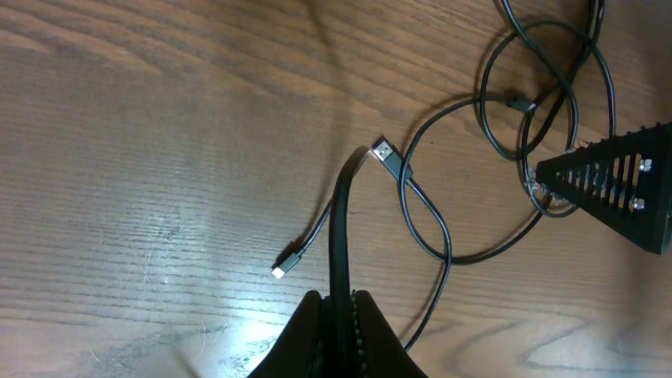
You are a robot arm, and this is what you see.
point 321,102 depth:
260 mm.
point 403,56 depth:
272 mm.
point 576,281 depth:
377 mm.
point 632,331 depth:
423 mm.
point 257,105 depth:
247 mm.
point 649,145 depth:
174 mm.
